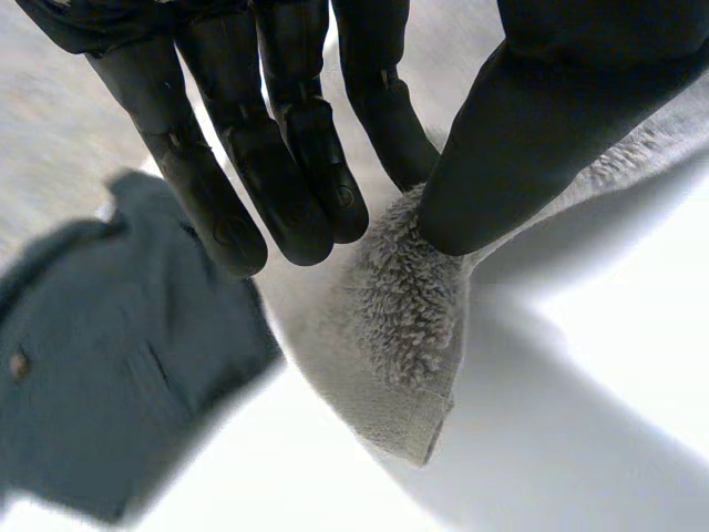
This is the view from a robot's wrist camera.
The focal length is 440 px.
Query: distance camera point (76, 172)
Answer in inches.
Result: 24.2 inches
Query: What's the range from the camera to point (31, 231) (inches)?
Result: 24.1 inches
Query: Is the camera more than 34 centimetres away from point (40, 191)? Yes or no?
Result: Yes
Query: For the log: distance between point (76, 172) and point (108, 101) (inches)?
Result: 4.3 inches
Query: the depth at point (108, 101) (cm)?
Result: 60.1 centimetres
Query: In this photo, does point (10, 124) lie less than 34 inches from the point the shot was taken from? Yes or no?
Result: Yes
